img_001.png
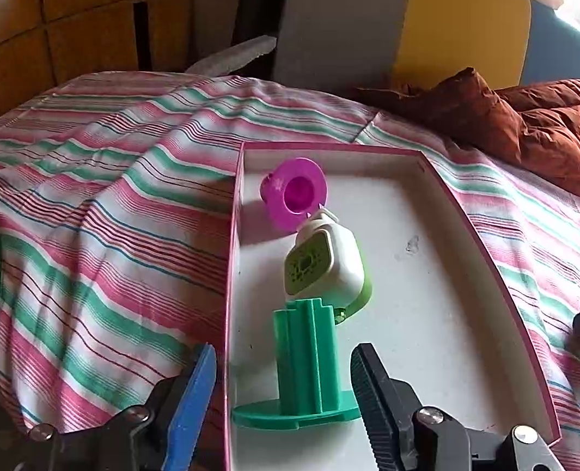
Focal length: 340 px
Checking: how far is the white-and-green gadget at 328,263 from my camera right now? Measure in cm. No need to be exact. 18 cm.
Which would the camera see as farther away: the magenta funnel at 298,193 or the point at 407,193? The point at 407,193.
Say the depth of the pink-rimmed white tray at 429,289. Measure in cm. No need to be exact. 23 cm.
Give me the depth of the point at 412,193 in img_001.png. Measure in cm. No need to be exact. 31 cm.
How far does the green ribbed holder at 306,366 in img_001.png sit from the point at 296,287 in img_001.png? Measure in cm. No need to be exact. 6 cm.
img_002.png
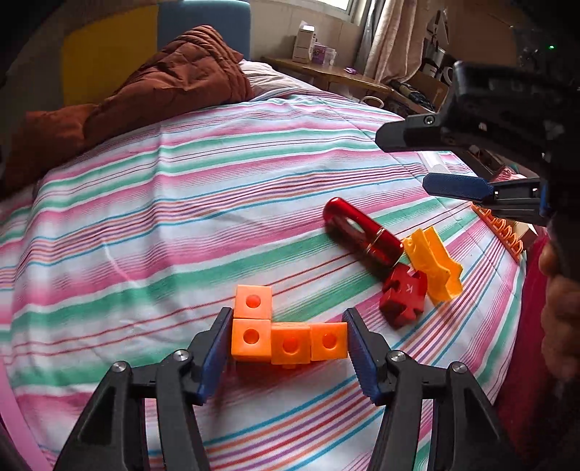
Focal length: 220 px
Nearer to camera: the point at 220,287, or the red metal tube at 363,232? The point at 220,287.
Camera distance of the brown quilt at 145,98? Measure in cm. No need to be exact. 21 cm.
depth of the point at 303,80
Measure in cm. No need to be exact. 70 cm.
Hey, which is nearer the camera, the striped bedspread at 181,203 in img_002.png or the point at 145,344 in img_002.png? The point at 145,344 in img_002.png.
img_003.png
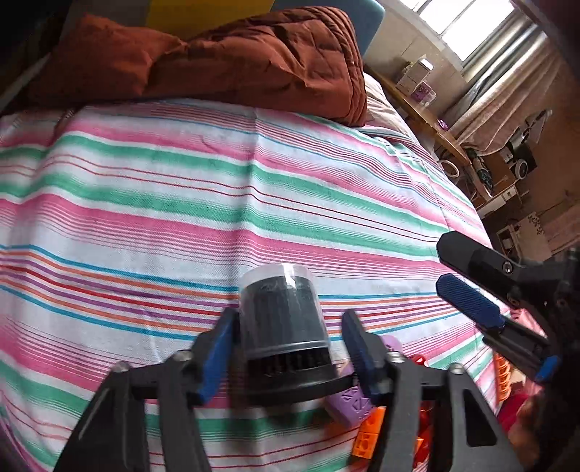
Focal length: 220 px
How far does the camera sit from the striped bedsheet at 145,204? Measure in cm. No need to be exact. 12 cm.
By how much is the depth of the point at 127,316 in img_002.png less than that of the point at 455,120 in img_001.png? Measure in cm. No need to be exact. 30 cm.
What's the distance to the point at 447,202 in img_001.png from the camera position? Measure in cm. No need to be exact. 28 cm.
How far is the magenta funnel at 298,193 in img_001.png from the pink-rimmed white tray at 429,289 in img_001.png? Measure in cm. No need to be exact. 12 cm.
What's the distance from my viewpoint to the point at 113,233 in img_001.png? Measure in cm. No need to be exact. 25 cm.
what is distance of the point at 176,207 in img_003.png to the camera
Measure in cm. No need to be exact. 13 cm.
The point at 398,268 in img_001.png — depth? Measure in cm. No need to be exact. 24 cm.
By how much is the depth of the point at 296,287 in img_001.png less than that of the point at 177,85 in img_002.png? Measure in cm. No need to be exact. 6 cm.
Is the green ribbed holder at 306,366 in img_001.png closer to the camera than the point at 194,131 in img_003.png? Yes.
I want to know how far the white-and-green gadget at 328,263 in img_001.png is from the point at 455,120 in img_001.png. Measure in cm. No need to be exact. 36 cm.
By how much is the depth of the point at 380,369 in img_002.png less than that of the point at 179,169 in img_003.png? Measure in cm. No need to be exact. 7 cm.
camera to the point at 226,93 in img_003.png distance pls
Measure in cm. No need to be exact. 18 cm.
